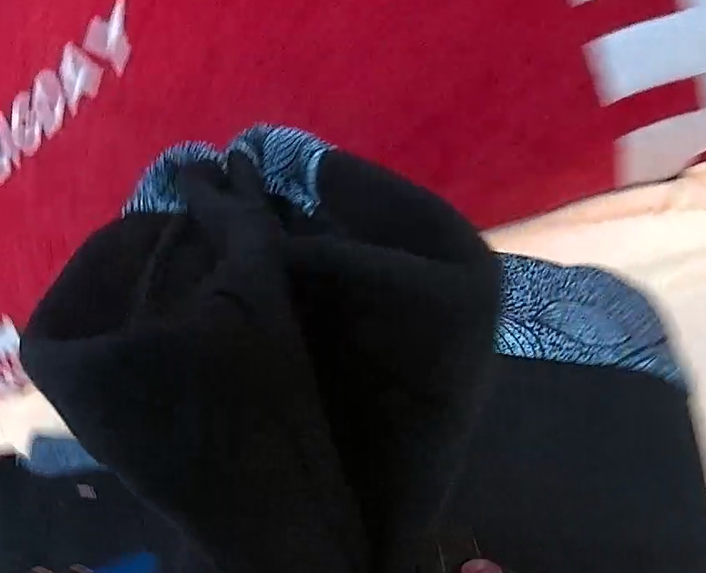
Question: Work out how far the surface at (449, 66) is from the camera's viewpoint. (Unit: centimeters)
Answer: 23.3 centimeters

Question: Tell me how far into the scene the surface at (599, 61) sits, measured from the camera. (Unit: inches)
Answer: 8.4 inches

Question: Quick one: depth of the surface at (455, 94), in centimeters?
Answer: 24.3 centimeters

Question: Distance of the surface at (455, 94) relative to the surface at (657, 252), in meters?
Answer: 0.144 meters

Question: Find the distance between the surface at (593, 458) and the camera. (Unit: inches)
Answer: 7.4 inches

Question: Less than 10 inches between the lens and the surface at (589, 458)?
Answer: yep

